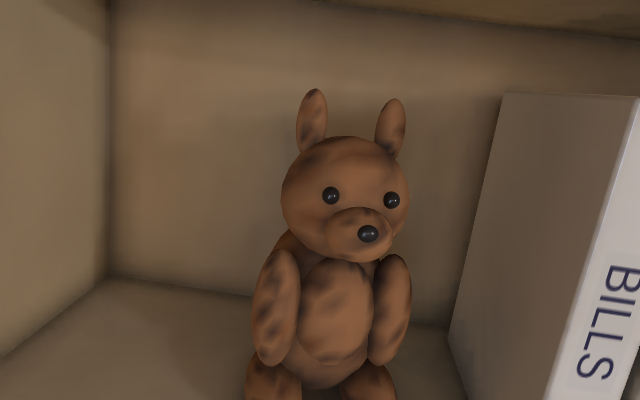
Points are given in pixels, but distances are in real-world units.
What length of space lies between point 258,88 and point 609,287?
1.341ft

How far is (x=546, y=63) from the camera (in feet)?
1.652

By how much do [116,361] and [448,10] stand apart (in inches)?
19.30

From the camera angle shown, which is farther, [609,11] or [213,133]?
[213,133]

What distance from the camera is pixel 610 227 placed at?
10.69 inches

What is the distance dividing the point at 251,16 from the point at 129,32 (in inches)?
5.88

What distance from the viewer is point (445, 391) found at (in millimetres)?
465

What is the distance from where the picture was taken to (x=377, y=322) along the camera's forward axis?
38.0 centimetres

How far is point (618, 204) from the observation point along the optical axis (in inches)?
10.54

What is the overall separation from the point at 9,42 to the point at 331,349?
14.98 inches

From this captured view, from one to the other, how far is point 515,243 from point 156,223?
0.438 meters

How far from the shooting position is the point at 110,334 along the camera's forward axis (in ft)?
1.596

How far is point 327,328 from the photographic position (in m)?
0.361

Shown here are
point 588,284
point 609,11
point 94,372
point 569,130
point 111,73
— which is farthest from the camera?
point 111,73

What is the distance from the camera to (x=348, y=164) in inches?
13.04

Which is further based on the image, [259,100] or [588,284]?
[259,100]

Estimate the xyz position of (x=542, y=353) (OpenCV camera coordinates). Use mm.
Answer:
(159, 109, 317)

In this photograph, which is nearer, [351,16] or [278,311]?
[278,311]

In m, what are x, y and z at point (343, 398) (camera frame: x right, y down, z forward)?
(0.022, 0.182, 0.408)

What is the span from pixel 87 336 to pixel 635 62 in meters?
0.672

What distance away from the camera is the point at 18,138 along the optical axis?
1.349 feet

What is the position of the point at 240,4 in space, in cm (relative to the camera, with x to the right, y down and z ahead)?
(-9.2, -22.6, 51.4)

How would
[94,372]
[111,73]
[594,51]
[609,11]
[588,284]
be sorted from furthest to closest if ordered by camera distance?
[111,73], [594,51], [94,372], [609,11], [588,284]
